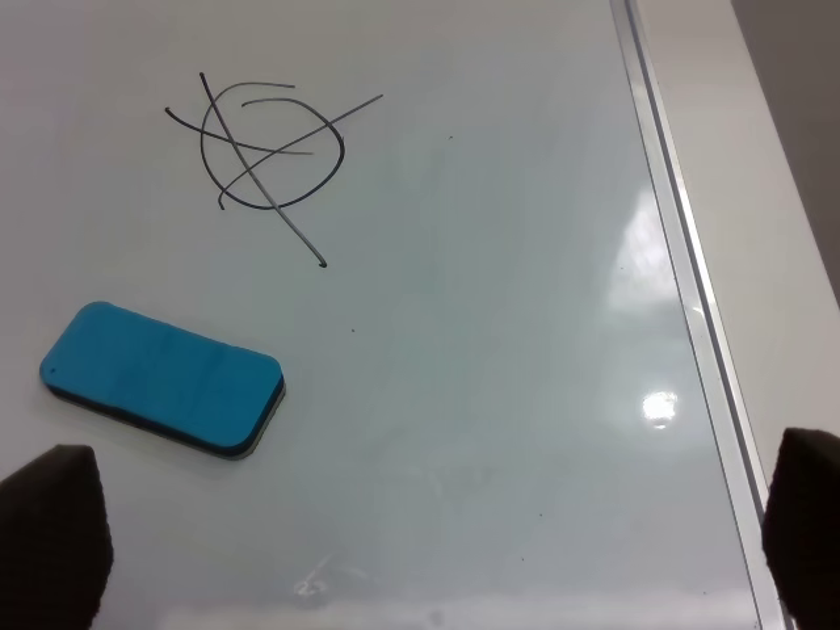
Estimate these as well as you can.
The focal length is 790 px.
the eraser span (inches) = 4.3
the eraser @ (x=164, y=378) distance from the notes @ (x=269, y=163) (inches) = 6.4
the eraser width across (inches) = 2.0
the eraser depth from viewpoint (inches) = 14.9
